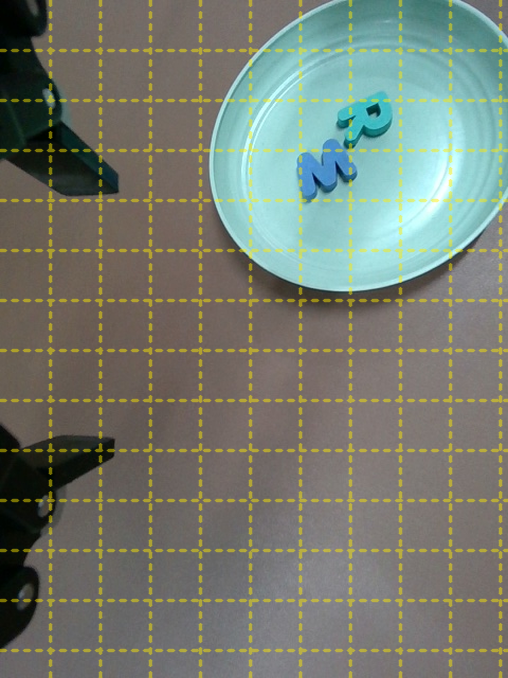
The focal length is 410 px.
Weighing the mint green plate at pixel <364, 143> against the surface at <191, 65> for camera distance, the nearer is the mint green plate at pixel <364, 143>.
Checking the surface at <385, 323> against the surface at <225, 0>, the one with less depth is the surface at <385, 323>.
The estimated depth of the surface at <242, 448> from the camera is 298 millimetres.
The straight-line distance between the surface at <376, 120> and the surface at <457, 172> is 64 millimetres.
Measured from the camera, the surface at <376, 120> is 272 millimetres away.
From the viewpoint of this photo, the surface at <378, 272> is 263 millimetres away.
